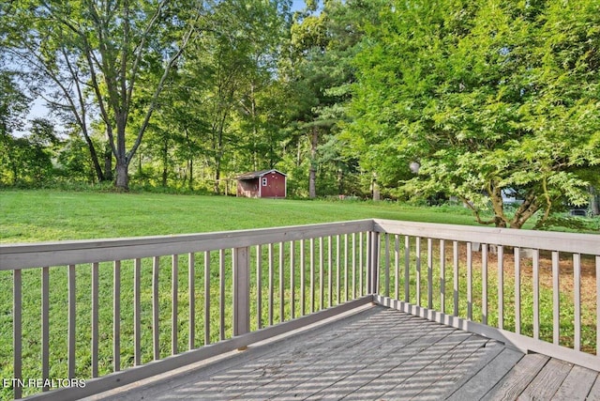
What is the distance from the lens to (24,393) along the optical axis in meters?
2.07

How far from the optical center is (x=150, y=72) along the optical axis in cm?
1909

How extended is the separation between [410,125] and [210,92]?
20.5m

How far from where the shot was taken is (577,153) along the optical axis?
12.0ft

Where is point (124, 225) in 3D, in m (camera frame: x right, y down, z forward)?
(-3.54, 0.51, 6.43)

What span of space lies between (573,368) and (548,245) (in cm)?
78

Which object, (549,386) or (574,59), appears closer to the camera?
(549,386)

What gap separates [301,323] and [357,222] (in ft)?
3.55

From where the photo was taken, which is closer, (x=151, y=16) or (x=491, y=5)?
(x=491, y=5)

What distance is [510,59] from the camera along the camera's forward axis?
432cm

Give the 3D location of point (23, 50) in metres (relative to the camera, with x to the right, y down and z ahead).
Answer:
(-13.24, -7.19, 15.30)

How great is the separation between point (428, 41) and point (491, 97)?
1.36m

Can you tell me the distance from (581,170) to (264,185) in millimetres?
19202

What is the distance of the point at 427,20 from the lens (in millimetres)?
4875

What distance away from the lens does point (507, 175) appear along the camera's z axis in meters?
4.85

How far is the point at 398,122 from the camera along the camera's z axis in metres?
4.78

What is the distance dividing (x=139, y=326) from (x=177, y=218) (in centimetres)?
616

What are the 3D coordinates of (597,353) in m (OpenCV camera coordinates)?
(1.86, 0.96, 2.00)

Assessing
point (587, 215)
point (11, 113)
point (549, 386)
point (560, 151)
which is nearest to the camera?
point (549, 386)

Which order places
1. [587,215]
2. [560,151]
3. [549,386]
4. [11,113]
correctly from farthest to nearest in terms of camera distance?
[11,113]
[587,215]
[560,151]
[549,386]

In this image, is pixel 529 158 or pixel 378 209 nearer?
pixel 529 158

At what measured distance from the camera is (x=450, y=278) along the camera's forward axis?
185 inches

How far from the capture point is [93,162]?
2034 cm
